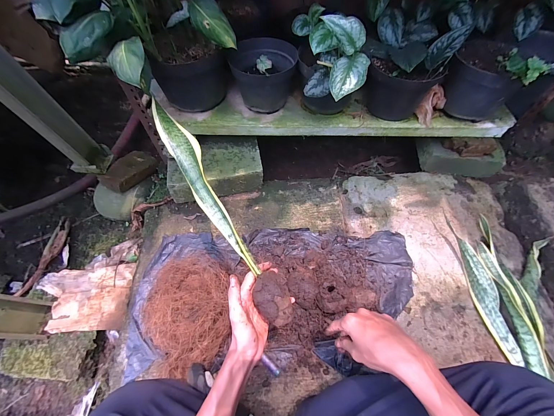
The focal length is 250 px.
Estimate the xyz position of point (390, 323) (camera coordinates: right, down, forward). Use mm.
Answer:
(163, 166, 357)

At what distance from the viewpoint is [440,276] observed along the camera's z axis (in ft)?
2.003

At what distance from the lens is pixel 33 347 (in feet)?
1.811

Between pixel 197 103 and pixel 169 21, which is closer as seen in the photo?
pixel 169 21

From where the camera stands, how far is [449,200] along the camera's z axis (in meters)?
0.728

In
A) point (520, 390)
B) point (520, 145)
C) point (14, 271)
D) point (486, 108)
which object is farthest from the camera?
point (520, 145)

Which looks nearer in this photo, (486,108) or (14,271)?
(486,108)

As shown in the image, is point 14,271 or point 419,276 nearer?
point 419,276

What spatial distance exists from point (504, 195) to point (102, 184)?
1269mm

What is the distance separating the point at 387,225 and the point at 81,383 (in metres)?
0.834

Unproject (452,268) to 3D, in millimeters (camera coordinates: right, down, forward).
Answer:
(437, 151, 621)

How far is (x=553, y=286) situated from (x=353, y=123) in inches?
27.32

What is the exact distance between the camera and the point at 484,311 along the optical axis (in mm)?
556

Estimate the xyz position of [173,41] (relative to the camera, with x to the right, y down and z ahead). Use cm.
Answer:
(-25.3, -40.4, 60.6)

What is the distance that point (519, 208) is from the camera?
77.5 cm

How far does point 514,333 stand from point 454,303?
11.0 centimetres

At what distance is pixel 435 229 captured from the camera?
679 millimetres

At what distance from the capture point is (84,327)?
1.858ft

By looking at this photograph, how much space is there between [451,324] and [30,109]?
104.1 cm

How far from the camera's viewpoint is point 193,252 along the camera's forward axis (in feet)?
2.116

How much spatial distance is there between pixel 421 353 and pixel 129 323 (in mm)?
579

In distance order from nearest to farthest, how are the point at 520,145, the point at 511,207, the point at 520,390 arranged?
1. the point at 520,390
2. the point at 511,207
3. the point at 520,145

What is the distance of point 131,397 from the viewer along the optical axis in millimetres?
331
